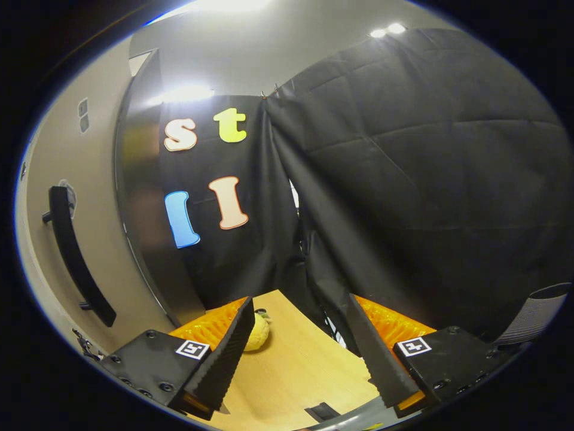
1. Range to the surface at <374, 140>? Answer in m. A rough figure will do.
0.58 m
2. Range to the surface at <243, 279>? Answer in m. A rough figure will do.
1.00 m
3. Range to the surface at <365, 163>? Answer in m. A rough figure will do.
0.63 m
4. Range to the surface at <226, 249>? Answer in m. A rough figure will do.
0.98 m
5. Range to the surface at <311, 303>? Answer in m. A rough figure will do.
1.00 m
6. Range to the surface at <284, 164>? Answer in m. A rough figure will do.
1.06 m
